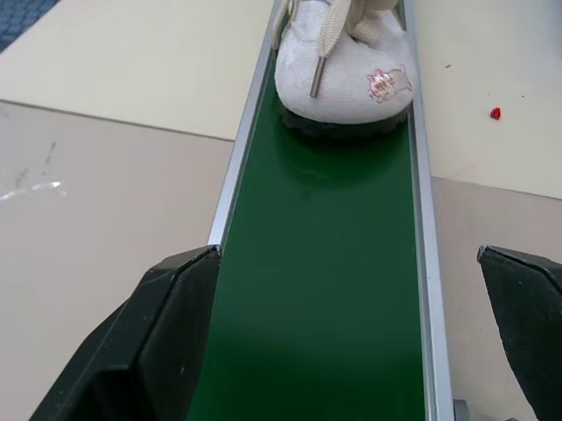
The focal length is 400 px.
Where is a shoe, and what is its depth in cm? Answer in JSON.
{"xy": [344, 65], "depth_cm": 17.7}
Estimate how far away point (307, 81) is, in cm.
17.8
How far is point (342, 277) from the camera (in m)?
0.156
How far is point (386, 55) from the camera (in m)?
0.185
